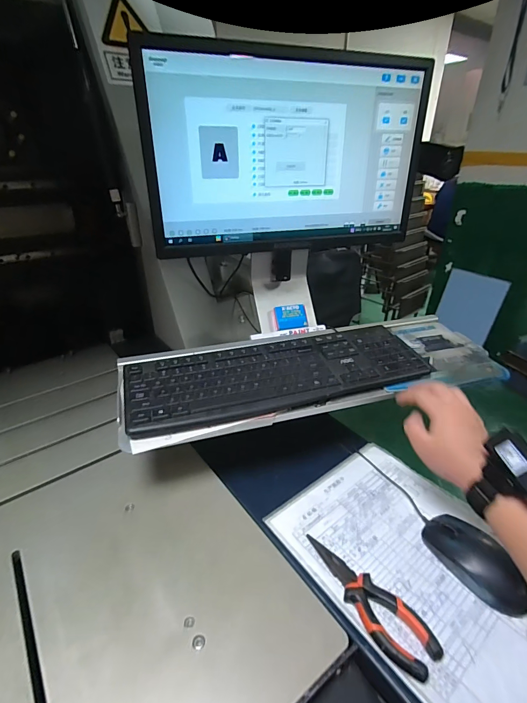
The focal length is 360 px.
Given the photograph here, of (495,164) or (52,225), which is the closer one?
(52,225)

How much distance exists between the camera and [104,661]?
0.33m

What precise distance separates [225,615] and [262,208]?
0.52 metres

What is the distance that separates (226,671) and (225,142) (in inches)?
23.69

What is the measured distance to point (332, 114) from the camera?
528 mm

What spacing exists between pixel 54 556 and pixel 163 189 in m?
0.48

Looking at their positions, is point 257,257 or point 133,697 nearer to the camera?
point 133,697

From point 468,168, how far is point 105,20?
6.525 ft

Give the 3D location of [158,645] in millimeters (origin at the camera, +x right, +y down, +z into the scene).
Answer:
(-97, 272, 336)

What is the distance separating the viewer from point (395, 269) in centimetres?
246.3

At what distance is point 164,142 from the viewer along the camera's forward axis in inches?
18.89

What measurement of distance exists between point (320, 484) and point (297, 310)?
0.31 m

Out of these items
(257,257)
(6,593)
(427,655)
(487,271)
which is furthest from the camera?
(487,271)

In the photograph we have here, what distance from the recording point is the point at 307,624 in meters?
0.35

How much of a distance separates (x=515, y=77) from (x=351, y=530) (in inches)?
89.06

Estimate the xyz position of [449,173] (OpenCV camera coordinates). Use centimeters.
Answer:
(106.3, -101.4, 206.3)

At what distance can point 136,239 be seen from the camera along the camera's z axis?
0.79m

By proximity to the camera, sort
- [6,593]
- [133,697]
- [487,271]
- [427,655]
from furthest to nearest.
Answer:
[487,271] > [6,593] > [427,655] > [133,697]

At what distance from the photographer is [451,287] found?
2.29 metres

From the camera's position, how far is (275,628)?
1.148 feet

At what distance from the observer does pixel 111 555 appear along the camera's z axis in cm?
41.2

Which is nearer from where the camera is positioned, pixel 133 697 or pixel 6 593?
pixel 133 697

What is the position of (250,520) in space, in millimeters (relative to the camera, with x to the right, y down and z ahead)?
(-16, 210, 450)
